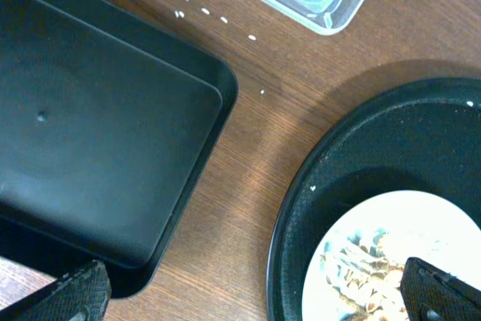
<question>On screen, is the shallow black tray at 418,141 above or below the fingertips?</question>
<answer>In the image, the shallow black tray at 418,141 is above the fingertips.</answer>
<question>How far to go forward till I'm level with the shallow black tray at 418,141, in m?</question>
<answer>0.200 m in the pointing direction.</answer>
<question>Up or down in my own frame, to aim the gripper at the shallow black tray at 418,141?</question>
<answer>Move down.</answer>
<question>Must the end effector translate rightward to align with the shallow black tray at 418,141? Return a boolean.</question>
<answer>true</answer>
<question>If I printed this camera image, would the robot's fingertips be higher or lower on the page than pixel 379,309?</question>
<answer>In the camera image, the robot's fingertips appear higher than pixel 379,309.</answer>
